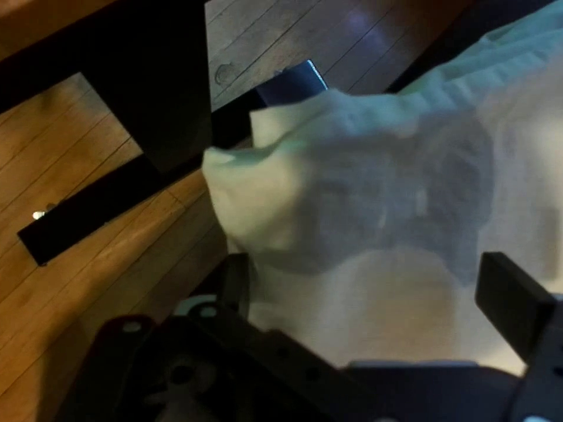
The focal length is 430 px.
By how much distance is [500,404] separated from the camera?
0.274ft

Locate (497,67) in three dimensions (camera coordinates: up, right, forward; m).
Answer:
(0.055, 0.083, 0.165)

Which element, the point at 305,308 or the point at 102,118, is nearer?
the point at 305,308

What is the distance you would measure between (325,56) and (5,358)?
972 millimetres

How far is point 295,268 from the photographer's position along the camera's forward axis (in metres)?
0.153

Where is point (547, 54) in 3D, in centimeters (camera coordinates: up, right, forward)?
(6.1, 10.3, 16.6)

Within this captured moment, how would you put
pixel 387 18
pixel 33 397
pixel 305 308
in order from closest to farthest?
pixel 305 308 → pixel 33 397 → pixel 387 18

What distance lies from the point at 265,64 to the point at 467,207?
93.9 cm

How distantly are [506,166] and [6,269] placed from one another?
1008 millimetres

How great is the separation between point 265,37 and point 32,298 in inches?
30.77

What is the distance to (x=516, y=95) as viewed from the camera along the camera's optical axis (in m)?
0.163

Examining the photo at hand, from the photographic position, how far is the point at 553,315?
11.2 cm

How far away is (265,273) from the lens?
0.155m

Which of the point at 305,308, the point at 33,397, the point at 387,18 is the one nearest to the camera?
the point at 305,308

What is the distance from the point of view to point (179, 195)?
0.966 meters

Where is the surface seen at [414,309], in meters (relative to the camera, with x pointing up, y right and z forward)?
(-0.037, 0.051, 0.163)

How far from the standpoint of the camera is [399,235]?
161 millimetres

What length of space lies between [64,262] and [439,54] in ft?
2.995

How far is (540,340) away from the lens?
0.095 meters

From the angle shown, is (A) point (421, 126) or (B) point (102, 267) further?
(B) point (102, 267)

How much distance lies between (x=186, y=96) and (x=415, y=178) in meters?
0.363

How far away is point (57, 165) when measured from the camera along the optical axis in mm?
934

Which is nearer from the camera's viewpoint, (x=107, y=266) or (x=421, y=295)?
(x=421, y=295)
